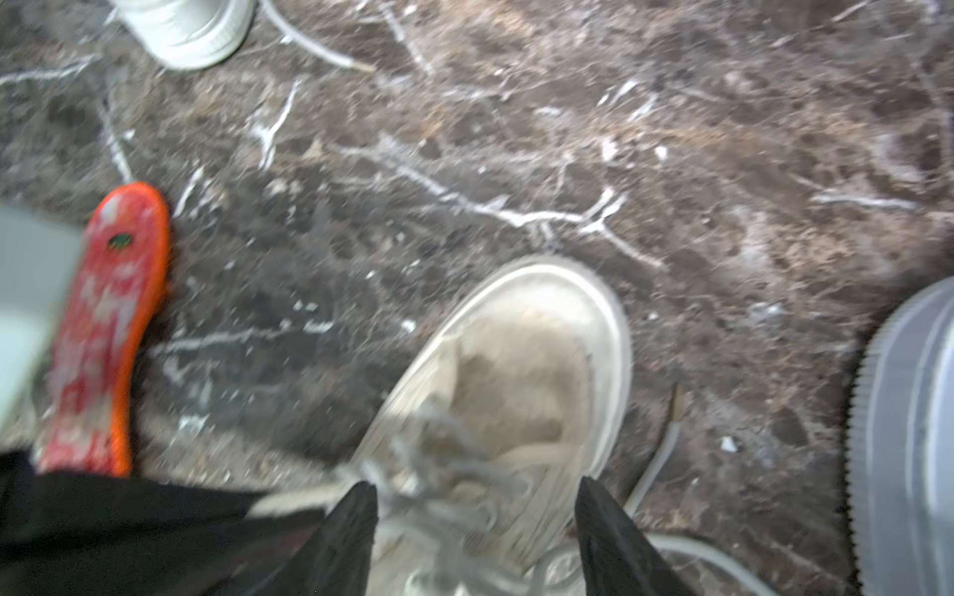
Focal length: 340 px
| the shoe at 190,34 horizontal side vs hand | Left |
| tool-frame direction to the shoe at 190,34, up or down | Up |
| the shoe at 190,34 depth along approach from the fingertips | 23.6 centimeters |
